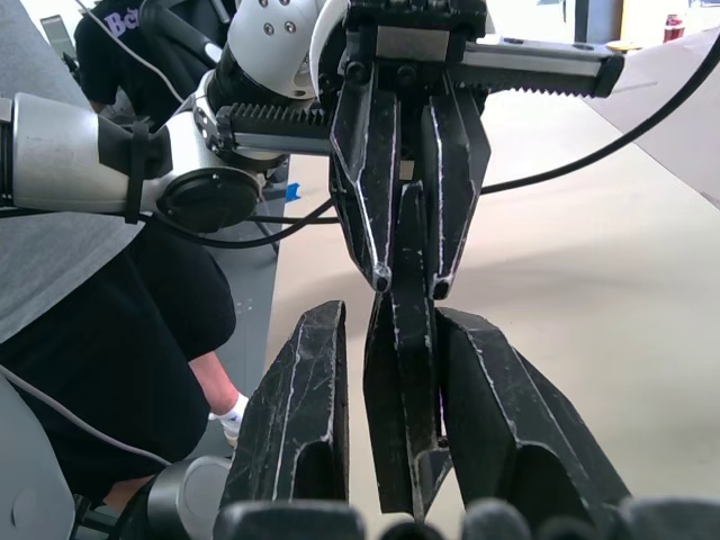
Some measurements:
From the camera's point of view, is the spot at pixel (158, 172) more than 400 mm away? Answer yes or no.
no
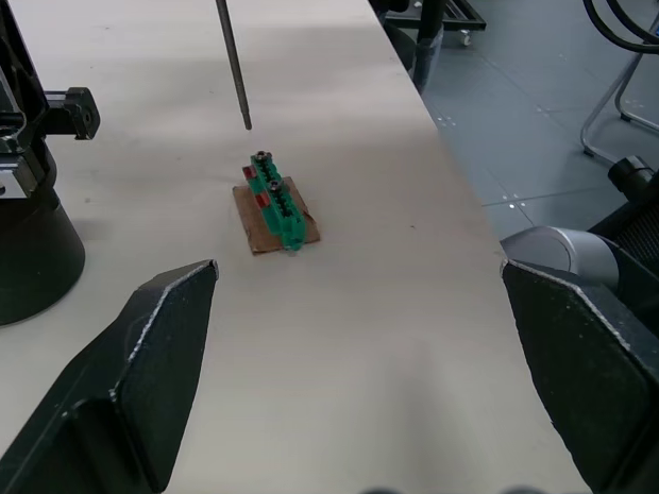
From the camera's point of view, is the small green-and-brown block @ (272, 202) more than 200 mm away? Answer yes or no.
no
